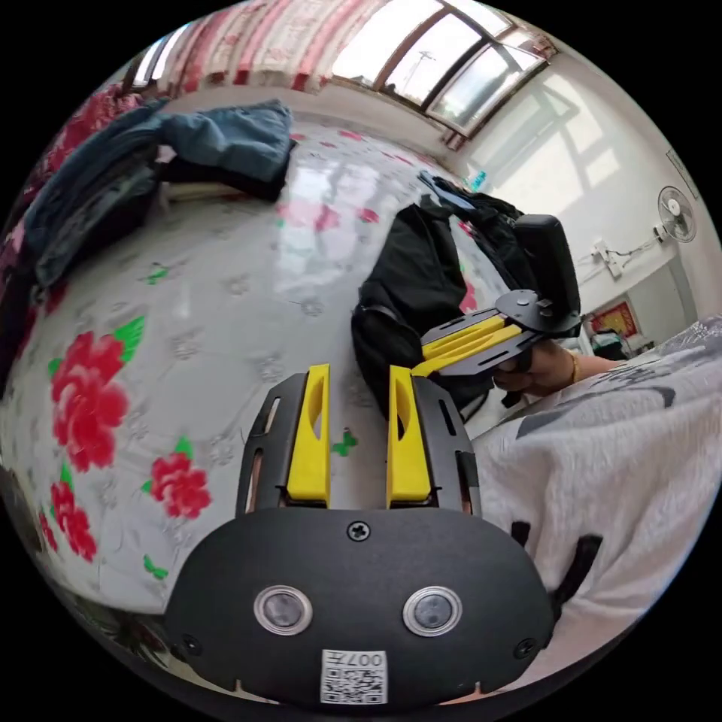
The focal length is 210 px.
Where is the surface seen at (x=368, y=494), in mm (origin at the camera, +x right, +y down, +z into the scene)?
(5, 138, 203)

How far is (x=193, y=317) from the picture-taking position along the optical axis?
0.191m

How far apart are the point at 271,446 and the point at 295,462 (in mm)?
13

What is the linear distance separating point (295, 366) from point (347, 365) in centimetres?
6.1

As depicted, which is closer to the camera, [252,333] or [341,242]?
[252,333]

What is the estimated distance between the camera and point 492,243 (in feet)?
2.364

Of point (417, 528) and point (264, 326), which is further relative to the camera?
point (264, 326)

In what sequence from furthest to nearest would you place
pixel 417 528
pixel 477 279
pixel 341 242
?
pixel 477 279 → pixel 341 242 → pixel 417 528

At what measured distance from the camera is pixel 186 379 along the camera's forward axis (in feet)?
0.552

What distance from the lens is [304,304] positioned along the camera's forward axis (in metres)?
0.256

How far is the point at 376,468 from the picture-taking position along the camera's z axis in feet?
0.714

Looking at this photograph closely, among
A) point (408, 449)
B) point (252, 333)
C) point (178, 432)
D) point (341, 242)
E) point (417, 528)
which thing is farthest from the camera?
point (341, 242)

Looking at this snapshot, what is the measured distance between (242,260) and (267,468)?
28.5cm

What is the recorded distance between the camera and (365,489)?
0.669 ft

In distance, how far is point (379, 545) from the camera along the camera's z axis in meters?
0.042

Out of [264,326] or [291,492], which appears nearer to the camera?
[291,492]

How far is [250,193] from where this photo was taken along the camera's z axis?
287 mm

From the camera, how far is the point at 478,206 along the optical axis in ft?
2.463

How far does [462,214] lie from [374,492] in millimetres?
1048

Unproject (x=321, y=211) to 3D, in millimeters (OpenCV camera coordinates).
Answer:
(-85, -307, 352)

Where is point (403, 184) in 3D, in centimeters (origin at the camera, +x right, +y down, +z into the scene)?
(15.2, -69.4, 62.6)

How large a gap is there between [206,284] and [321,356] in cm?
17.6

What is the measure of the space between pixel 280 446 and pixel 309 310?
0.691 ft
